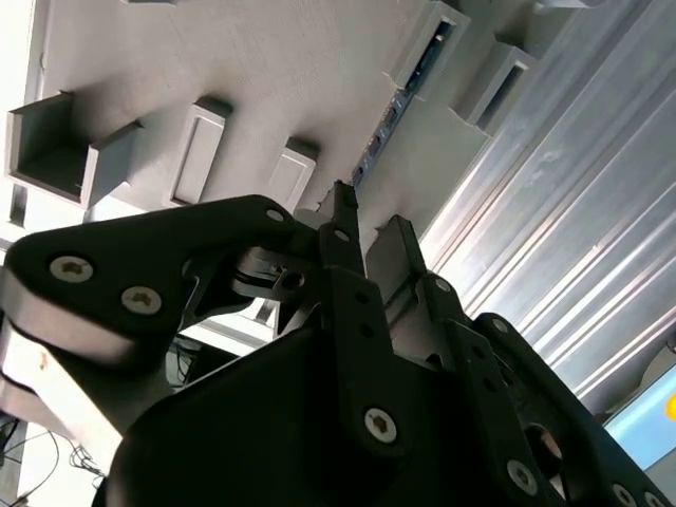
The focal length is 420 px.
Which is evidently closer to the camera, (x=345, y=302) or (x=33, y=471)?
(x=345, y=302)

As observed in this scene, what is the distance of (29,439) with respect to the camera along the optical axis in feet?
5.159

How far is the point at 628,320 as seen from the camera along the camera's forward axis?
27.8cm

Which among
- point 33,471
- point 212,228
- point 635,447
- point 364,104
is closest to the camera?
point 212,228

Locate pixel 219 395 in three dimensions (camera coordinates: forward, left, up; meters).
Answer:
(0.064, 0.018, -0.022)

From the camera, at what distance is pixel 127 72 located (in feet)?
0.652

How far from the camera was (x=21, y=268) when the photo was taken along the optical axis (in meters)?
0.065

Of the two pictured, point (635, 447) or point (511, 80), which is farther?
point (635, 447)

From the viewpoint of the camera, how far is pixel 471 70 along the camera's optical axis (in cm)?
19.4

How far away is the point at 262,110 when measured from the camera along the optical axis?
20.6cm

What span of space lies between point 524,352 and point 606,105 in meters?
0.161

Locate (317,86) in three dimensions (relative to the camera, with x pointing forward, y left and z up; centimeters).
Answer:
(20.0, 0.9, 7.9)

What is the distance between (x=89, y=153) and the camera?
7.09 inches

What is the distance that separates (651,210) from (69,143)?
322 millimetres

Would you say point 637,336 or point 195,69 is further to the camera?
point 637,336

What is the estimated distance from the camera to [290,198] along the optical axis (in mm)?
219

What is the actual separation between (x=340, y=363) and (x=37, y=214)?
255 millimetres

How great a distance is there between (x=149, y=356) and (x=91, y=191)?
0.153 metres

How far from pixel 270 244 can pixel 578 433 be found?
82 mm

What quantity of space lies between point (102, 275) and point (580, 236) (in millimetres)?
254

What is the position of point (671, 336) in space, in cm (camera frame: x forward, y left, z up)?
(27.1, -21.9, -5.6)

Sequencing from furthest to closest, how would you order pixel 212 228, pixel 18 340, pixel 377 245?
pixel 377 245 → pixel 212 228 → pixel 18 340

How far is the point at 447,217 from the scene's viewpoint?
0.241 m
